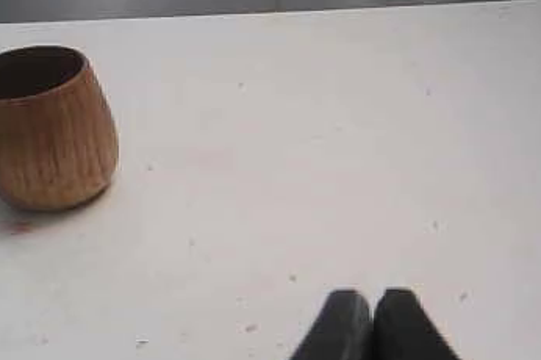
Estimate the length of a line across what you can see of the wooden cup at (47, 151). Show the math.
True span ≈ 9.5 cm
Endpoints: (14, 51), (66, 207)
Span in pixels = √((66 - 14)² + (207 - 51)²) = 164 px
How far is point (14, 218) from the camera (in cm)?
44.2
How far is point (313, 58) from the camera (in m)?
0.605
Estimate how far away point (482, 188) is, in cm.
45.0
